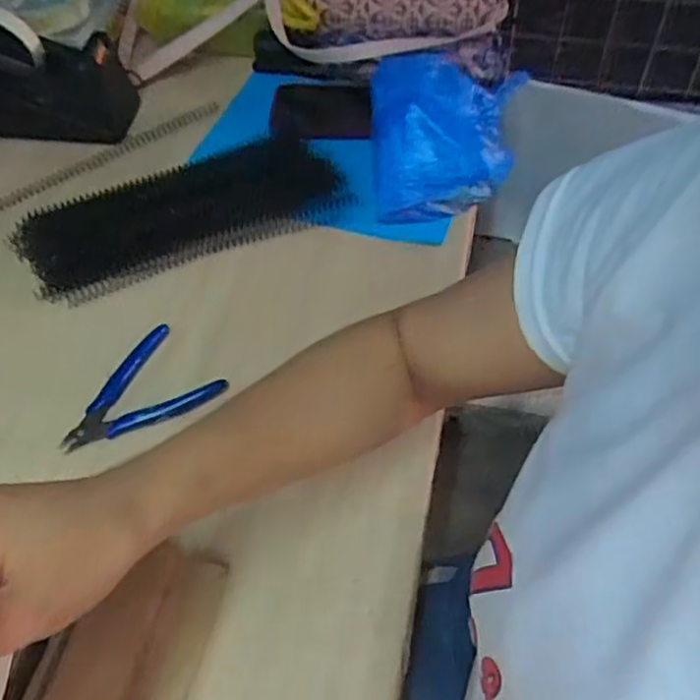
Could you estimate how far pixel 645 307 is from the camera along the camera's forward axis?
251mm

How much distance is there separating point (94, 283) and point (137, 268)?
0.130 feet

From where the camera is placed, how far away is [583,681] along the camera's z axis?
24.3 centimetres

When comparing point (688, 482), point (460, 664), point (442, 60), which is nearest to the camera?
point (688, 482)

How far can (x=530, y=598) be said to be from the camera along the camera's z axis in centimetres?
26.8

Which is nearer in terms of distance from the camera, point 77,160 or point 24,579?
point 24,579

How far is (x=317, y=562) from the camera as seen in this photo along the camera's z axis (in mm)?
480

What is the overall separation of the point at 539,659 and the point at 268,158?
0.56m

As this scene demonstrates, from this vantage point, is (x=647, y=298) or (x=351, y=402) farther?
(x=351, y=402)

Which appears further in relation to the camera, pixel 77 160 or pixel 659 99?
pixel 659 99

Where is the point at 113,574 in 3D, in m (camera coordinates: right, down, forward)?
(-0.092, 0.088, 0.275)

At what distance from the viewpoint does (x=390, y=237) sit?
66.8 cm

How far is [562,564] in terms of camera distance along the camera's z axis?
0.26m

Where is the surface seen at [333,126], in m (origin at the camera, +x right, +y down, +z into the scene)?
(-0.020, -0.274, 0.864)

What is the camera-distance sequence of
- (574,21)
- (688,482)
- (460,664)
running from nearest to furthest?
1. (688,482)
2. (460,664)
3. (574,21)

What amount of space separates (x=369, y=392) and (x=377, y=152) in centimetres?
34.9

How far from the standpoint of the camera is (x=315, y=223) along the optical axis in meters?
0.69

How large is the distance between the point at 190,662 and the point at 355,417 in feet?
0.62

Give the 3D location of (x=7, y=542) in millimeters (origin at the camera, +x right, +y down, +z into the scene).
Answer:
(-120, 68, 248)

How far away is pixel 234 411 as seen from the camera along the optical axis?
37.4 centimetres

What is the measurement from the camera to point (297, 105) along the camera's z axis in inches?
32.91

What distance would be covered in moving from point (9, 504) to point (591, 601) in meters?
0.21

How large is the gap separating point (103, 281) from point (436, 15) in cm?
49.2
